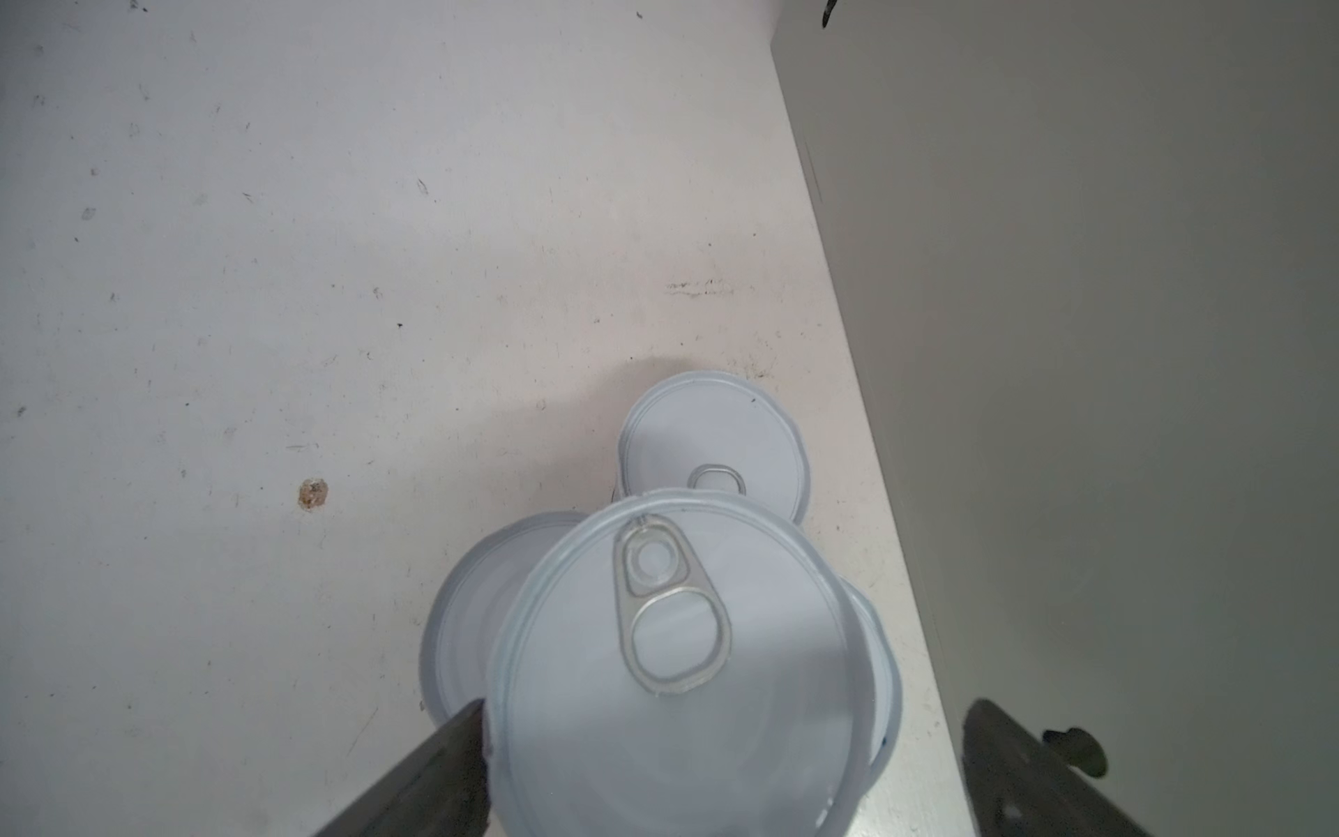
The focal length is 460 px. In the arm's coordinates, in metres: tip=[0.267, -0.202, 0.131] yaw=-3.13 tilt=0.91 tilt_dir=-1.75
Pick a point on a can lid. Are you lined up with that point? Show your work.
Can lid: pixel (708, 434)
Going straight down, the gripper lands at: (650, 703)
Offset right in the image ~ 0.011 m
Offset up in the image ~ 0.088 m
Image right, in the arm's axes = (cos(yaw), sin(yaw)) = (cos(-3.13), sin(-3.13)) = (-1.000, -0.012)
Image up, in the arm's axes = (-sin(yaw), cos(yaw)) = (0.012, -1.000)
Move = offset right * image right + offset up * image up = 0.011 * (-1.000, -0.012) + 0.088 * (0.012, -1.000) = (-0.010, -0.088) m
Goal = tip + move = (0.267, -0.202) + (-0.010, -0.088) = (0.257, -0.290) m
Length of the move = sqrt((-0.010)**2 + (-0.088)**2) = 0.089 m
Lined up (within 0.02 m)? 0.089 >= 0.02, so no
